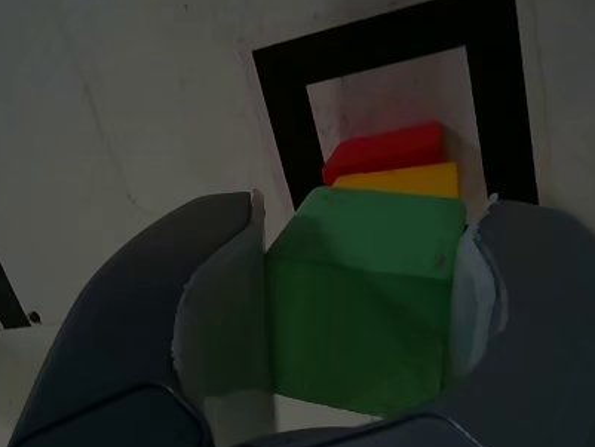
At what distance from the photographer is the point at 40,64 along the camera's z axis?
257mm

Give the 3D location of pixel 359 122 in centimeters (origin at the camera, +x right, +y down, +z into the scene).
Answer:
(2.5, -4.0, 23.5)

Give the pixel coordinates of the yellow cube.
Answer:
[401, 180]

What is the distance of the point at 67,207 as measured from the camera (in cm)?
28.1

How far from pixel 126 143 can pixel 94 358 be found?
201 millimetres

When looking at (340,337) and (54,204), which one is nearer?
(340,337)

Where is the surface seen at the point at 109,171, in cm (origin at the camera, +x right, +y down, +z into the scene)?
(-8.8, -2.4, 26.8)

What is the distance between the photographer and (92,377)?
7.2cm

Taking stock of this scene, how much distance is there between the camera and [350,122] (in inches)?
9.29

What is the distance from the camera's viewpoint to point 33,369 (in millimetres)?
329

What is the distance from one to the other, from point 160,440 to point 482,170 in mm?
194

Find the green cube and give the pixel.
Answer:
[361, 299]

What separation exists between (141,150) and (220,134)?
0.039 m

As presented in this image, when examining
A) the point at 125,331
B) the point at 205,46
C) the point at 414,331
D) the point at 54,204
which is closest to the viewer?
the point at 125,331

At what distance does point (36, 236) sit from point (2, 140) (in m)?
0.051

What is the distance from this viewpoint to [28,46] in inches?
10.04

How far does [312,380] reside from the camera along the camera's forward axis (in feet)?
0.363

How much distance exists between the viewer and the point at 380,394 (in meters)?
0.108

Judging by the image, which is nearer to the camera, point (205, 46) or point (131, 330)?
point (131, 330)
